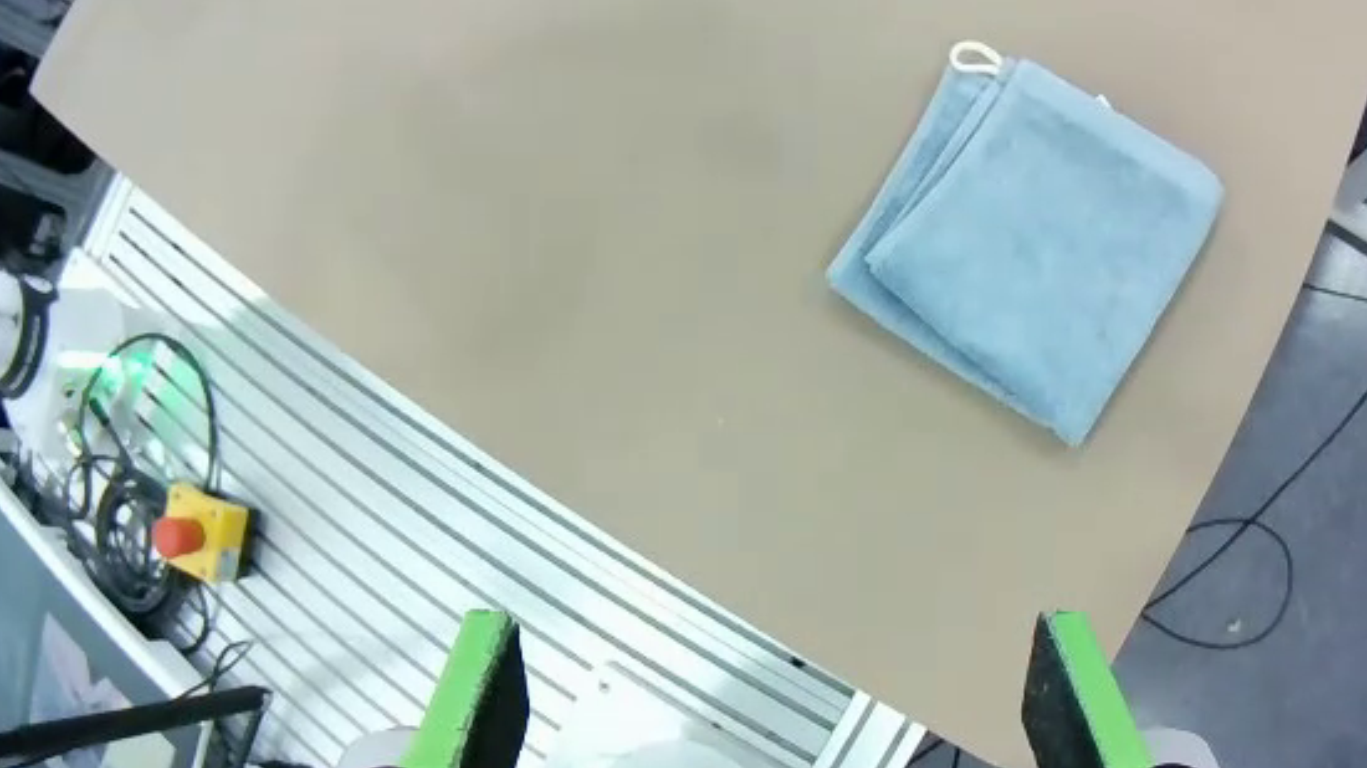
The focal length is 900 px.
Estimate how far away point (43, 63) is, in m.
0.738
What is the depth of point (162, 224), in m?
0.828
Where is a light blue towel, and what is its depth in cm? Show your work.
Pixel: (1030, 239)
Opposite edges: (901, 159), (1157, 317)
Size in pixels = sqrt((1157 - 901)**2 + (317 - 159)**2) = 301 px
Actual size ~ 17.8 cm
Distance = focal length * actual size / size in pixels = 900 * 17.8 / 301 = 53.2 cm
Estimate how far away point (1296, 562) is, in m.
1.251
